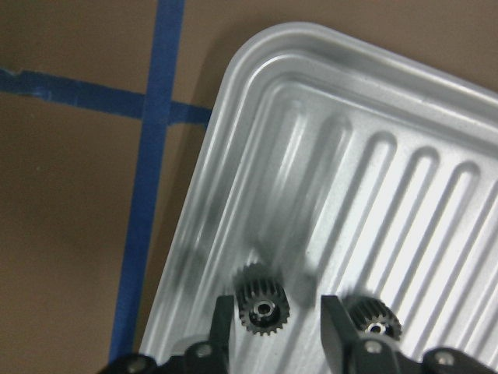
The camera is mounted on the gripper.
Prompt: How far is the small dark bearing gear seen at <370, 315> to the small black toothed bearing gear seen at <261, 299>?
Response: I get 4.9 centimetres.

